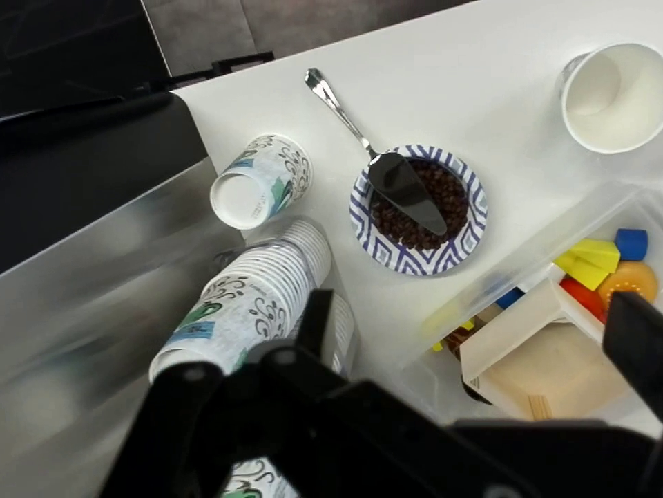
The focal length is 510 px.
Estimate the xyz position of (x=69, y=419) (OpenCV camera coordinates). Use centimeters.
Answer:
(-20.0, 13.1, 40.8)

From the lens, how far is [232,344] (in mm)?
396

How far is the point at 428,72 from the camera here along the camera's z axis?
518 mm

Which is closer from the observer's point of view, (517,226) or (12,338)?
(12,338)

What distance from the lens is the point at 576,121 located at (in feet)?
1.59

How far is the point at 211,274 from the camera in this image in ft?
1.92

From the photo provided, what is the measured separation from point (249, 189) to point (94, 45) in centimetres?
130.2

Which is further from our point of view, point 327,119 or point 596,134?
point 327,119

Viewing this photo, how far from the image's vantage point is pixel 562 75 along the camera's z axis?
0.47m

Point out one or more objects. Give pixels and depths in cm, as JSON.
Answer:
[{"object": "metal server", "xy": [403, 190], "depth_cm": 53.6}]

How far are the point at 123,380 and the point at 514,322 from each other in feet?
1.25

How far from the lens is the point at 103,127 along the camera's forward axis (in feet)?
1.55

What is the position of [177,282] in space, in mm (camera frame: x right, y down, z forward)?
(-158, 35, 540)

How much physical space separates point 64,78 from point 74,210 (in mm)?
1396

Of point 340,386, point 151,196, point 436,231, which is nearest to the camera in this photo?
point 340,386

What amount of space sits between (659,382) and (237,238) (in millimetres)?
557

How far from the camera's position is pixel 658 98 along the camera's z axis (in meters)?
0.41

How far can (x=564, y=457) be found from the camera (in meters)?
0.09
